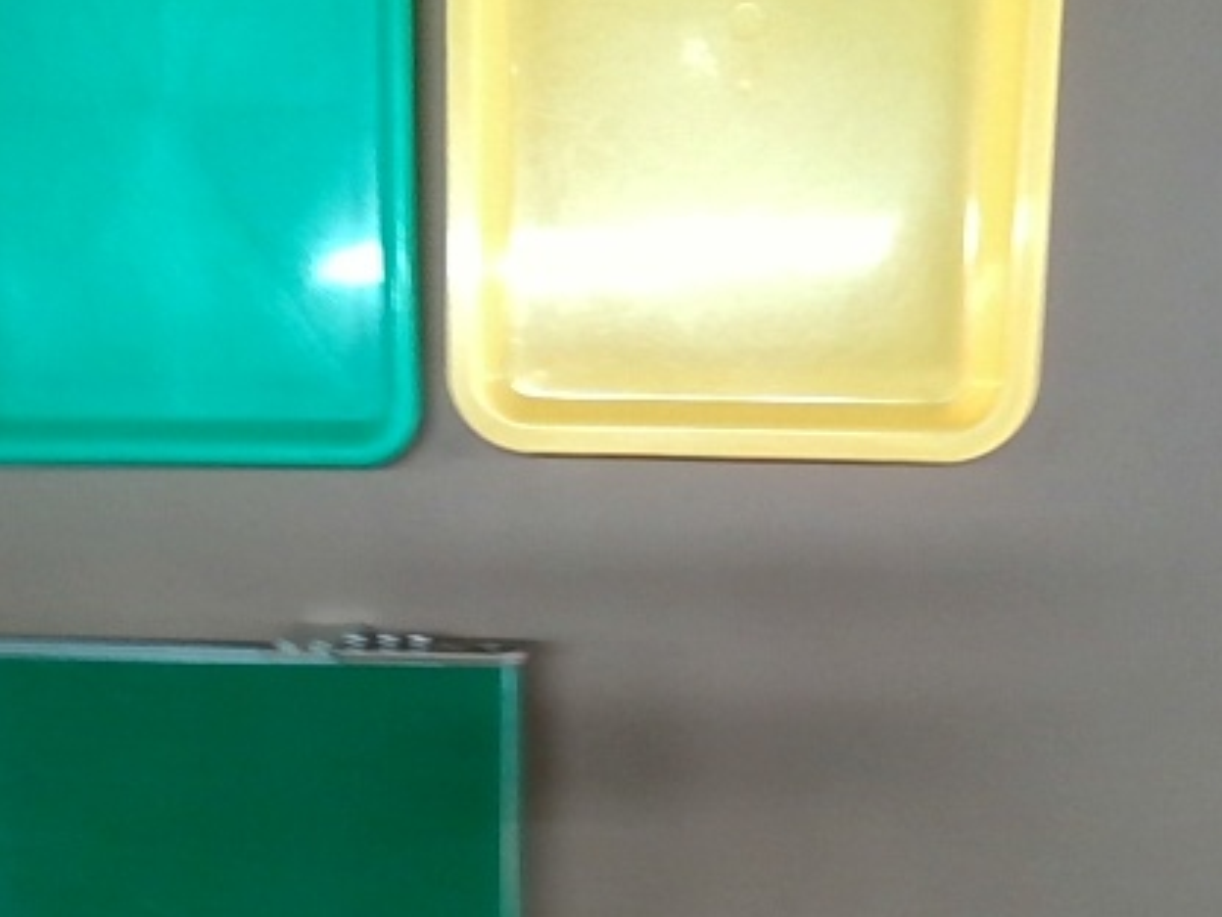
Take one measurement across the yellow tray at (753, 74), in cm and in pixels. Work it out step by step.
Real size ≈ 26.8 cm
Opposite edges: (450, 151), (1053, 151)
Apparent size = 1053 - 450 = 603 px
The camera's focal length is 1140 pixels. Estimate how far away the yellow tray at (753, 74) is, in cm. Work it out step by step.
Distance from the camera = focal length · real size / apparent size = 1140 · 26.8 / 603 = 50.7 cm
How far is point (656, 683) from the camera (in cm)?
56.5
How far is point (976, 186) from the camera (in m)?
0.52
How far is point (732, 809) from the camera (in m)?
0.57
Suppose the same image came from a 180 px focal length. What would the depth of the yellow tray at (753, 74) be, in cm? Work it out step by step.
Distance from the camera = focal length · real size / apparent size = 180 · 26.8 / 603 = 8.0 cm
